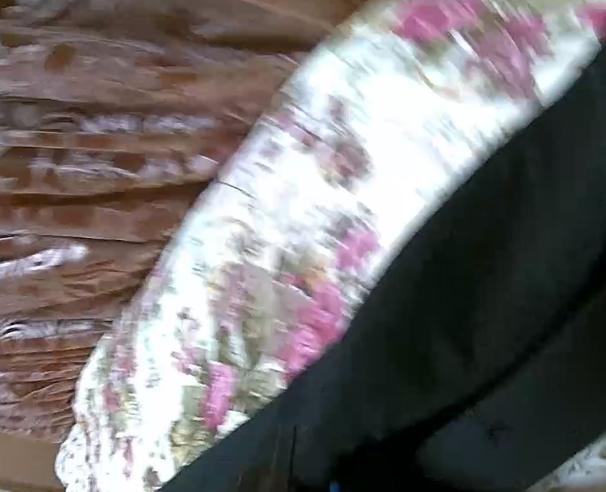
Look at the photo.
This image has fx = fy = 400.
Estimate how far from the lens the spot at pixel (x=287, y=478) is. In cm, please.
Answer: 8.5cm
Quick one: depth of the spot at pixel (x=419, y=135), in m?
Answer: 0.198m
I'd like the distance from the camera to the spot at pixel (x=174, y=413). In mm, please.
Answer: 315mm
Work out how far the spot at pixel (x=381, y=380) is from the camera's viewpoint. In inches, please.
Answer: 4.9in
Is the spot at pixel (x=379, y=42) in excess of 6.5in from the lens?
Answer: Yes
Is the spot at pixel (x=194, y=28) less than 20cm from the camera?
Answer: No
